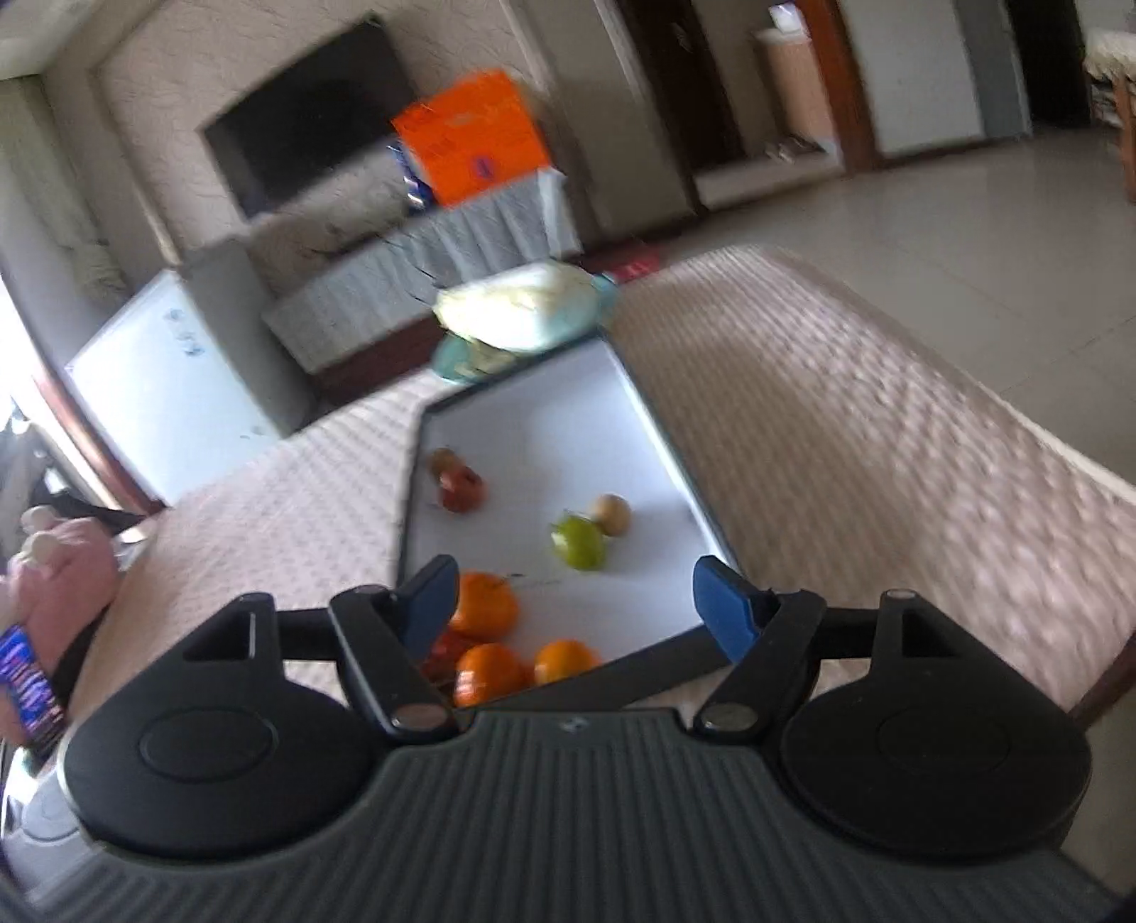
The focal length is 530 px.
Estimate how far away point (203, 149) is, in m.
1.658
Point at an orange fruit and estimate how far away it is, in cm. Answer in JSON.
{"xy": [490, 671], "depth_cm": 21.6}
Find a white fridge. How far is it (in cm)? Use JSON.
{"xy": [187, 383], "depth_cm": 161.8}
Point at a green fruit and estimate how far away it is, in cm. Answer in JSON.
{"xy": [577, 539], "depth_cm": 27.8}
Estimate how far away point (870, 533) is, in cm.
23.2
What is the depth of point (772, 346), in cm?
39.2
